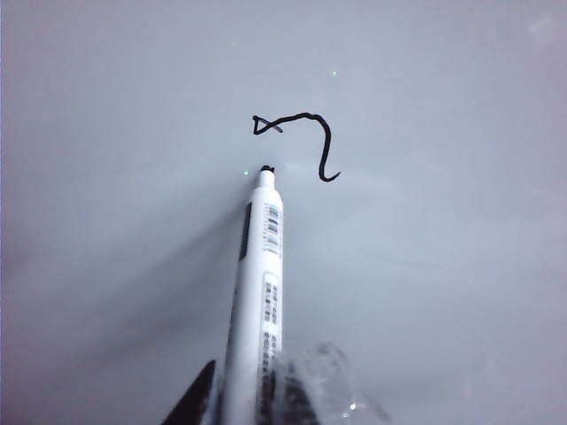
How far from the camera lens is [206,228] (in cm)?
19.2

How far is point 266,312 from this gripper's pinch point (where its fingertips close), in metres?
0.020

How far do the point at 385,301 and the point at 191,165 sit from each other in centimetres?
10.6

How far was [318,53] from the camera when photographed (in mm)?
157

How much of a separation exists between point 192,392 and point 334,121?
0.114 m

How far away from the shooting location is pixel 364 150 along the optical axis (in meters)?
0.163

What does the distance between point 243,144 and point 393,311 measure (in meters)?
0.099

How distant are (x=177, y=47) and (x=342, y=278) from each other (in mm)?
124

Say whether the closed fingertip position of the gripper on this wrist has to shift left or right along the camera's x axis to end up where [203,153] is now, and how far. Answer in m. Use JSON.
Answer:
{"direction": "left", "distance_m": 0.030}

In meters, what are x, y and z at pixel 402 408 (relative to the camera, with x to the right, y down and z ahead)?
(0.053, 0.092, 0.188)

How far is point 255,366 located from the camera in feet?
0.329

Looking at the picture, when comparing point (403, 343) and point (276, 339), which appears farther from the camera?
point (403, 343)

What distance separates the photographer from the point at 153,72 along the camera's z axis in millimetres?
177

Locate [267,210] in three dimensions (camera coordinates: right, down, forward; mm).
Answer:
(-8, 0, 144)

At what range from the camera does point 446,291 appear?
16.9 centimetres

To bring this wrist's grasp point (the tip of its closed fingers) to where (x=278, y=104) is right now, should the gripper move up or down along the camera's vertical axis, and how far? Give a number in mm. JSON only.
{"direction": "up", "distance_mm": 82}

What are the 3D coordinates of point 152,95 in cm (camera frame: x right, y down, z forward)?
(-6.0, -5.2, 18.0)

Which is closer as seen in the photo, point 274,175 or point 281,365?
point 281,365

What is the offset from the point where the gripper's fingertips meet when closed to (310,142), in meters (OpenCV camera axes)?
(0.018, -0.066, 0.073)

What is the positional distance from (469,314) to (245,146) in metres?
0.119

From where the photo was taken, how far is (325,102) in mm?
161

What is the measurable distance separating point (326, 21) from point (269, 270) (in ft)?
0.314

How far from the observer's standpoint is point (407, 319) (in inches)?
6.94

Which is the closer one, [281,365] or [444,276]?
[281,365]

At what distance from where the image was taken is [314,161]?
0.170 metres
